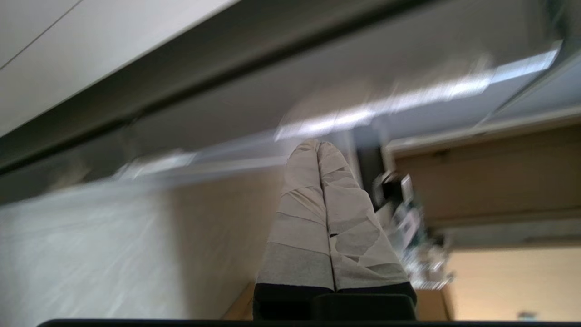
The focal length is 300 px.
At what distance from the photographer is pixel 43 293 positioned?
64.7cm

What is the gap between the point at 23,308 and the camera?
24.86 inches

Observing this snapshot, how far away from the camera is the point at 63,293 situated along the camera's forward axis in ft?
2.217

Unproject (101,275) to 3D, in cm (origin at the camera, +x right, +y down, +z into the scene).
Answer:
(-47.7, 27.7, 74.8)

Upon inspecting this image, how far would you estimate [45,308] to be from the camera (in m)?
0.649

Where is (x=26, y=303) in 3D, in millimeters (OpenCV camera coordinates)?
(-563, 293, 633)

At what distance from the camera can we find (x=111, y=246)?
77.4 cm

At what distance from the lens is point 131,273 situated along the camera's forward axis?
81.6 cm

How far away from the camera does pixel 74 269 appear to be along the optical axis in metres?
0.692

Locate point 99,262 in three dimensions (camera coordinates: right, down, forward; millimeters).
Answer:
(-481, 244, 745)

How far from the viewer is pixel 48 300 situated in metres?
0.655

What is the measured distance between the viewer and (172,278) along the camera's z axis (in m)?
0.943
